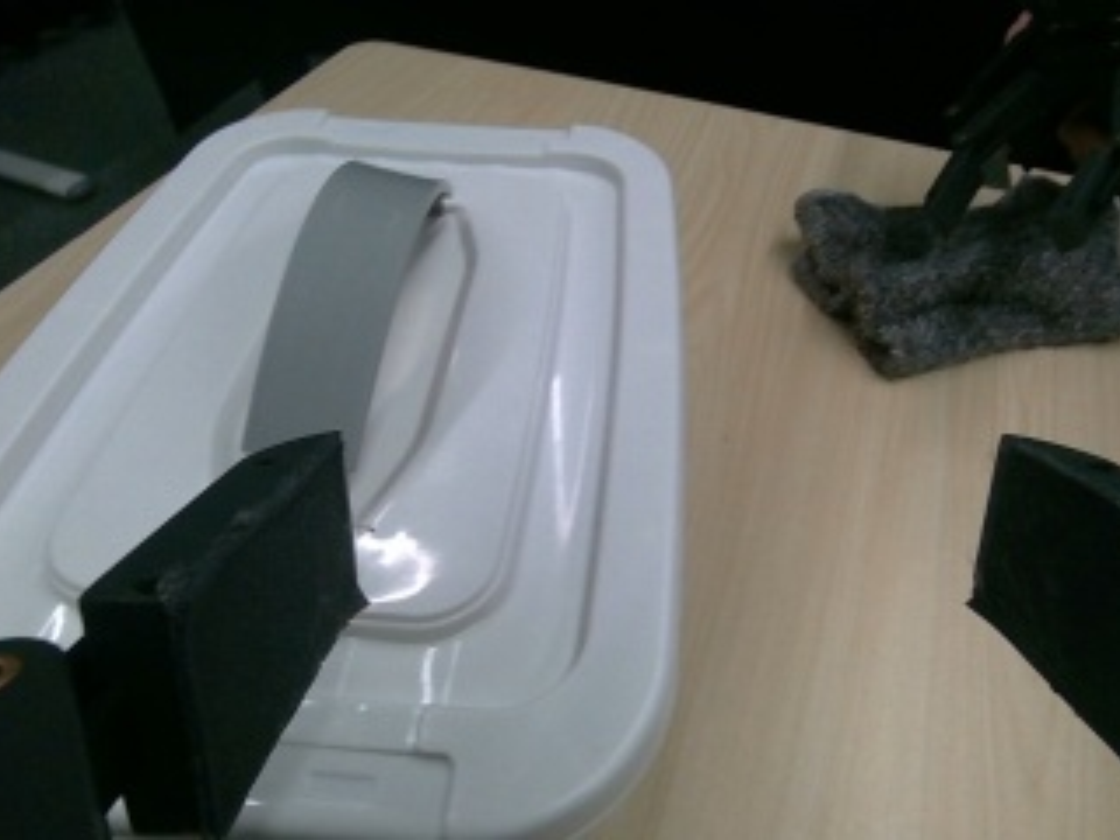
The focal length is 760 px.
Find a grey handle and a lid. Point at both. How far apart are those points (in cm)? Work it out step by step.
Grey handle: pixel (334, 288), depth ≈ 16.8 cm
Lid: pixel (435, 435), depth ≈ 18.1 cm
Difference across the image ≈ 3.8 cm
Depth difference = 18.1 − 16.8 = 1.3 cm
Distance = √(difference across the image² + depth difference²) = √(3.8² + 1.3²) = 4.0 cm
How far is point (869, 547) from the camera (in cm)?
32.2
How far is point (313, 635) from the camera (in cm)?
8.6
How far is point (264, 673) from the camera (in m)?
0.07
